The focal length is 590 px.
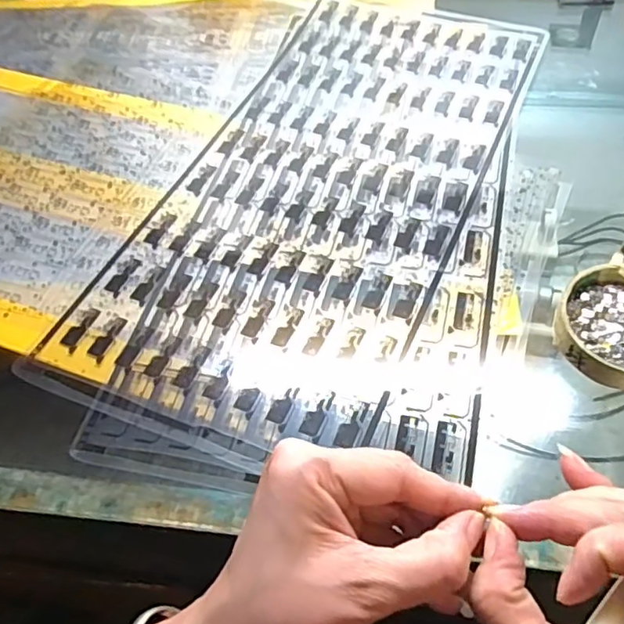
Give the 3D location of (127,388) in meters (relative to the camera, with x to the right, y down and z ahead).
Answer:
(-0.117, 0.050, 0.394)

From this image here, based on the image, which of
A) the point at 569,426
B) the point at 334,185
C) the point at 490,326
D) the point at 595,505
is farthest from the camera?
the point at 334,185

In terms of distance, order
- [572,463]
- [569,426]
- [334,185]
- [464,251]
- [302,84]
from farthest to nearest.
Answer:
[302,84] > [334,185] > [464,251] > [569,426] > [572,463]

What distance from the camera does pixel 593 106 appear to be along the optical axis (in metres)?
0.773

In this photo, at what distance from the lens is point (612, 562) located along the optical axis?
0.181 m

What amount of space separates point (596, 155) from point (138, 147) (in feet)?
1.765

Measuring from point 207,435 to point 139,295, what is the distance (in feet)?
0.420

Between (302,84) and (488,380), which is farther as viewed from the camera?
(302,84)

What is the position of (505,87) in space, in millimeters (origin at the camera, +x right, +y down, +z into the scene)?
(178, -205, 529)

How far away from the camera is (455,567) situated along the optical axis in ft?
0.663

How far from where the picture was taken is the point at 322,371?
0.377 metres

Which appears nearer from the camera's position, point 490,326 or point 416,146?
point 490,326

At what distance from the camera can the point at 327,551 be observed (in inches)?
8.37

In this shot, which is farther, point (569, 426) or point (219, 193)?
point (219, 193)

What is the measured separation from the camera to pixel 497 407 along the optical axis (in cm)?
34.6

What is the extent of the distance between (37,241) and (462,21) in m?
0.457

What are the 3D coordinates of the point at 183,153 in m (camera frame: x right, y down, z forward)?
(-0.109, -0.138, 0.532)

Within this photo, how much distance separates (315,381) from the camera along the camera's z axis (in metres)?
0.374

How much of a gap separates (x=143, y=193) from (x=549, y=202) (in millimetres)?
327

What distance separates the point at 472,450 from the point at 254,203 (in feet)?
0.860

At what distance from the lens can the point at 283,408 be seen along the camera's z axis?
367mm

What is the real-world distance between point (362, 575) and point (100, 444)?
0.226 meters

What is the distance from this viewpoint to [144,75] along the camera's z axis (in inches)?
23.86
